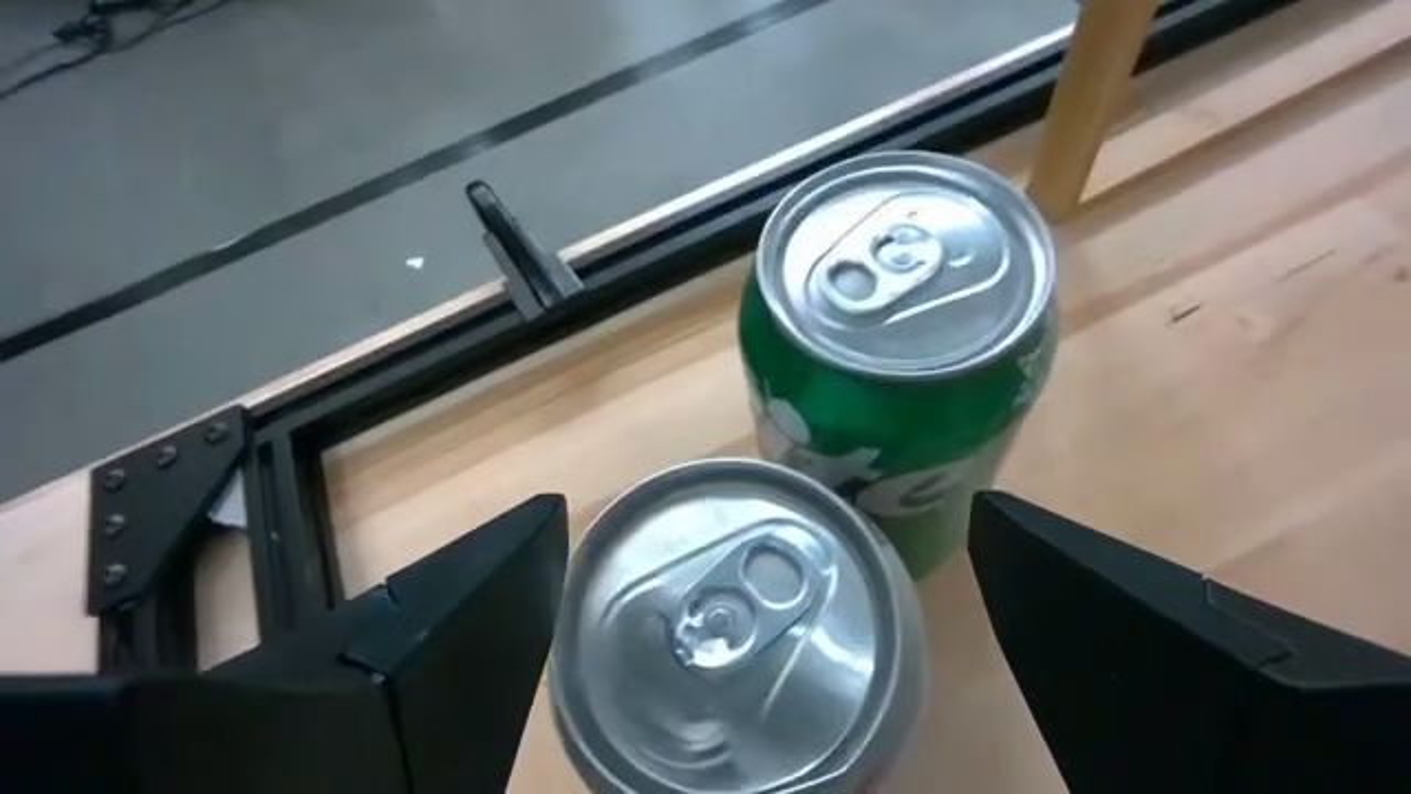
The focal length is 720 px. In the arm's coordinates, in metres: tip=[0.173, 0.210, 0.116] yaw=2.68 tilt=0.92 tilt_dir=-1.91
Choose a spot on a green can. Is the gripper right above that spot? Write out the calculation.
Green can: pixel (909, 331)
Spot straight below the gripper: (778, 540)
Offset right in the picture ~ 0.024 m
Offset up in the picture ~ 0.034 m
Picture right, in the arm's axes = (cos(yaw), sin(yaw)) = (cos(2.68), sin(2.68)) = (-0.895, 0.445)
Picture up, in the arm's axes = (-sin(yaw), cos(yaw)) = (-0.445, -0.895)
Move = offset right * picture right + offset up * picture up = 0.024 * (-0.895, 0.445) + 0.034 * (-0.445, -0.895) = (-0.037, -0.020) m
New position = tip + move = (0.173, 0.210) + (-0.037, -0.020) = (0.136, 0.190) m
Length of the move = sqrt((-0.037)**2 + (-0.020)**2) = 0.042 m
Lined up (within 0.02 m)? 0.042 >= 0.02, so no
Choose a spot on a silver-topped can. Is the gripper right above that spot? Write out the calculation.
Silver-topped can: pixel (728, 629)
Spot straight below the gripper: (778, 540)
Offset right in the picture ~ -0.008 m
Offset up in the picture ~ -0.013 m
Picture right, in the arm's axes = (cos(yaw), sin(yaw)) = (cos(2.68), sin(2.68)) = (-0.895, 0.445)
Picture up, in the arm's axes = (-sin(yaw), cos(yaw)) = (-0.445, -0.895)
Move = offset right * picture right + offset up * picture up = -0.008 * (-0.895, 0.445) + (-0.013) * (-0.445, -0.895) = (0.013, 0.008) m
New position = tip + move = (0.173, 0.210) + (0.013, 0.008) = (0.186, 0.218) m
Length of the move = sqrt(0.013**2 + 0.008**2) = 0.015 m
Lined up (within 0.02 m)? 0.015 < 0.02, so yes
